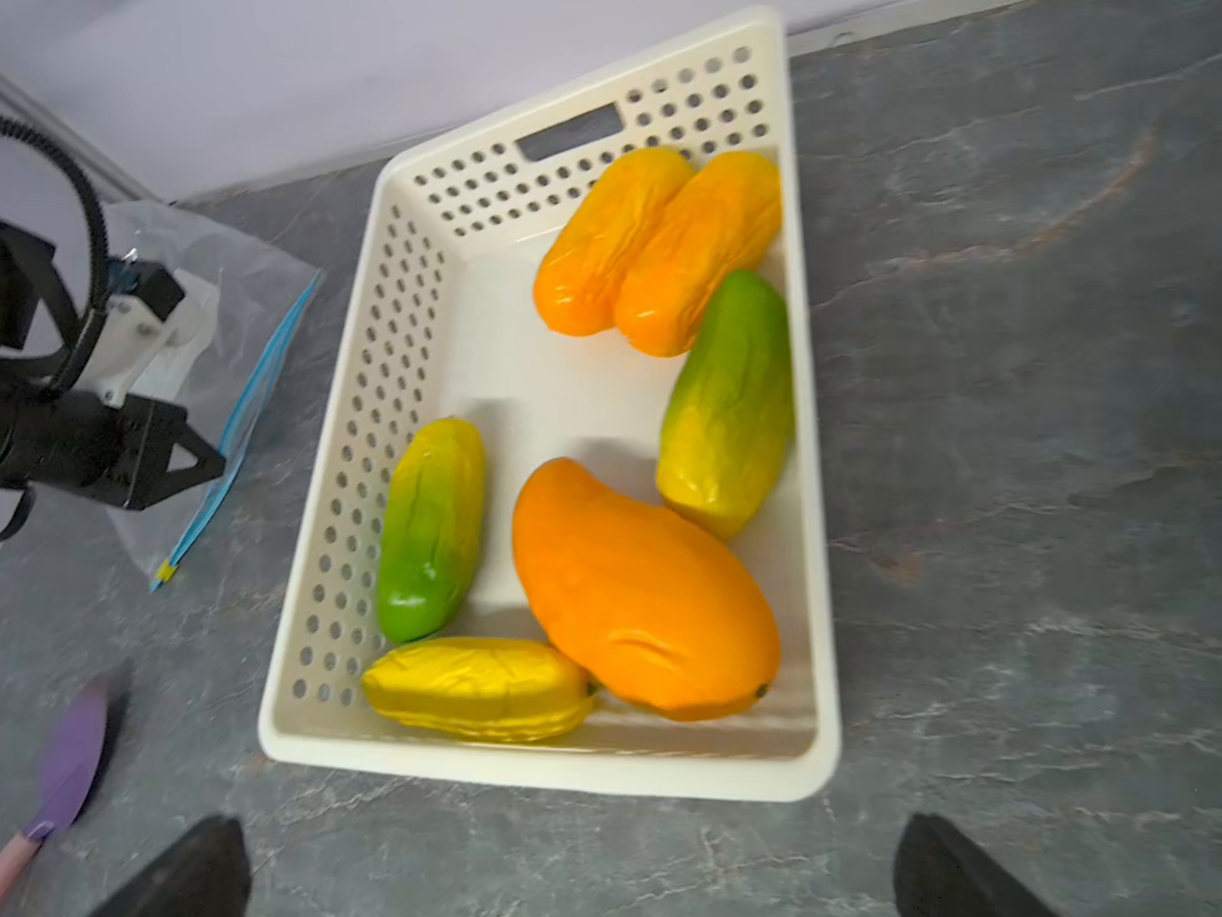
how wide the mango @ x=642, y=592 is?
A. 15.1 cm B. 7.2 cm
B. 7.2 cm
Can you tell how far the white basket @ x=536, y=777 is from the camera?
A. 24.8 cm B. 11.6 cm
A. 24.8 cm
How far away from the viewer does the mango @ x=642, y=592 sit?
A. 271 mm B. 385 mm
A. 271 mm
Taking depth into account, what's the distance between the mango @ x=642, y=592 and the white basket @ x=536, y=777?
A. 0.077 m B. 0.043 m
A. 0.077 m
